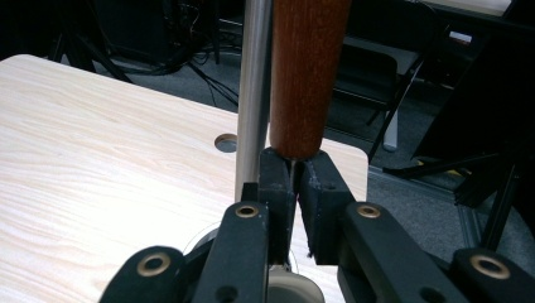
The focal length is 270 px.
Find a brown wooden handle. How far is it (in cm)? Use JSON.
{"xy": [309, 20], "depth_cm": 7.1}
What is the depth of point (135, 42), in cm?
160.0
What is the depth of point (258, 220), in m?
0.07
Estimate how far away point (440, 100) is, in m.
1.96
